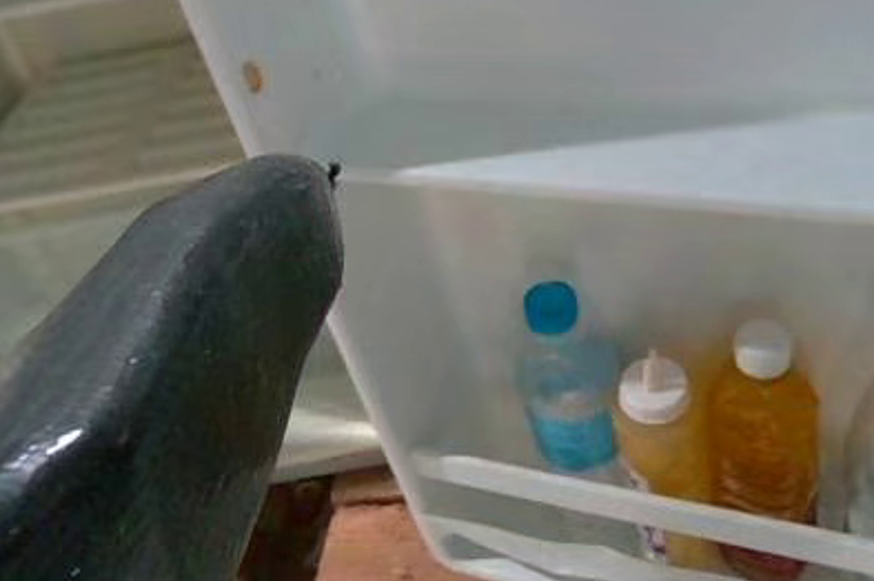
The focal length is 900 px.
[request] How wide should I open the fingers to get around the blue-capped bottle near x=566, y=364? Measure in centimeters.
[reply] 6.1
